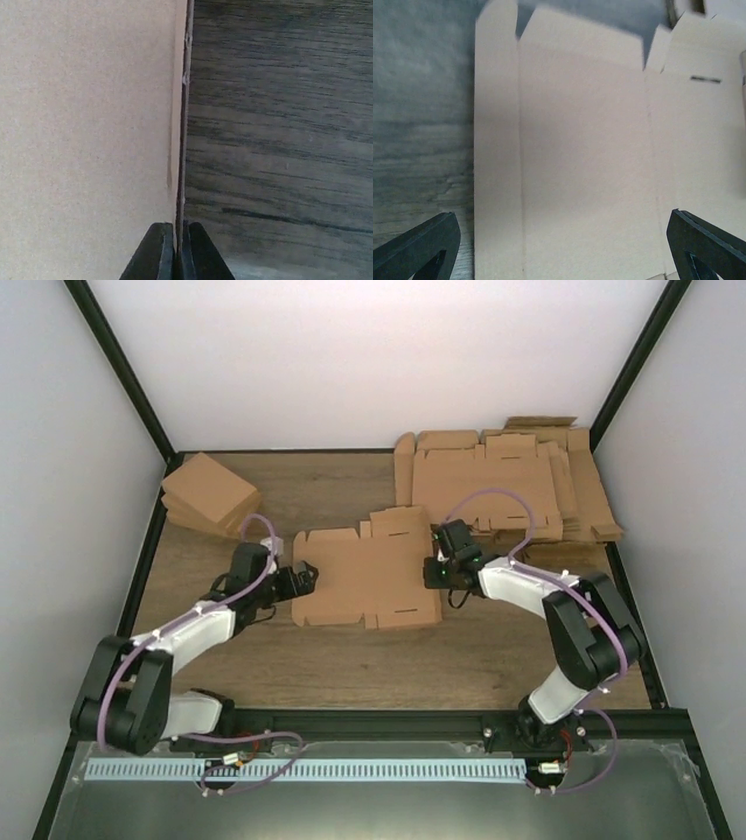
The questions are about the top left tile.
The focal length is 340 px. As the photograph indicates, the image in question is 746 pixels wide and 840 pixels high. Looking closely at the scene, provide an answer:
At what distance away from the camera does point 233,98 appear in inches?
5.09

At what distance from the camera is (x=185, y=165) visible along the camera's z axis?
0.132m

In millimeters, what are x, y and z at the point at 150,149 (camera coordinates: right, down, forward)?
(-15, 4, 142)

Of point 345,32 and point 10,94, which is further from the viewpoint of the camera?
point 10,94

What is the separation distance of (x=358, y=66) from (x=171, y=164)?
78 mm

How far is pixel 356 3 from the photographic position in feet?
0.403

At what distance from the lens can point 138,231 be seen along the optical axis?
14.2 centimetres

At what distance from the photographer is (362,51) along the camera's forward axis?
0.122 metres

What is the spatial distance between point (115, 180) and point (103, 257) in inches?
1.28

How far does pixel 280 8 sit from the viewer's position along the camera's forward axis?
12.7cm

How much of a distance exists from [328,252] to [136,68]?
3.98 inches

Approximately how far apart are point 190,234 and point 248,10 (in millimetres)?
87

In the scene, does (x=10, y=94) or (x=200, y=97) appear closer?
(x=200, y=97)

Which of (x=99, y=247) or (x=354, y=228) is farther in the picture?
(x=99, y=247)

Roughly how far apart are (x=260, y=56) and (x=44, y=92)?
3.71 inches

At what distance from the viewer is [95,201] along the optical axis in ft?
0.479

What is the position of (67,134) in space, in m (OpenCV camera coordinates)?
(-0.052, -0.002, 0.149)

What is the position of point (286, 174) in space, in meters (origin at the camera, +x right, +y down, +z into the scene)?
(0.036, 0.012, 0.126)

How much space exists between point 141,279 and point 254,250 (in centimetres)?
7.2

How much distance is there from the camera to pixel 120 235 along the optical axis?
0.471 ft

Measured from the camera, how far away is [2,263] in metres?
0.152
